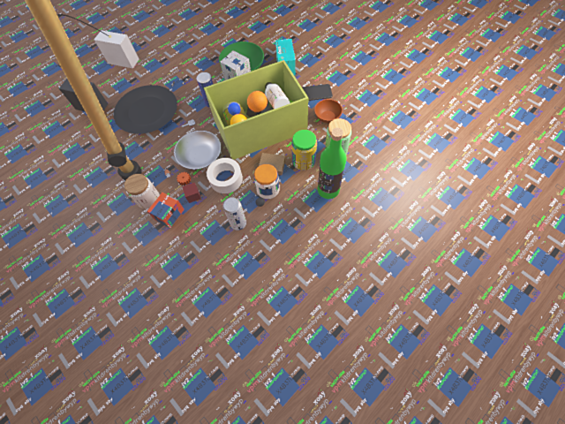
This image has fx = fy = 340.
**Could you tell me how far apart the box seen at (x=165, y=209) and the bottle seen at (x=332, y=166) really are?
(A) 0.5 metres
(B) 0.1 metres
(C) 0.2 metres
(D) 0.3 metres**
(A) 0.5 metres

**What's the camera depth reading for the bottle seen at (x=332, y=166)?
(A) 1.4 metres
(B) 1.0 metres**
(B) 1.0 metres

**Please give distance of the surface at (x=211, y=140) from the phone seen at (x=318, y=92).
(A) 0.8 metres
(B) 1.4 metres
(C) 0.5 metres**
(C) 0.5 metres

**The surface at (x=105, y=34) is how far from the surface at (x=183, y=61)?
(A) 0.2 metres
(B) 0.3 metres
(C) 0.5 metres**
(B) 0.3 metres

**Is the box seen at (x=165, y=209) set back farther from the camera than the phone seen at (x=318, y=92)?
(A) No
(B) Yes**
(A) No

**checking depth order, the surface at (x=318, y=110) or the surface at (x=322, y=180) nearer the camera?
(A) the surface at (x=318, y=110)
(B) the surface at (x=322, y=180)**
(B) the surface at (x=322, y=180)

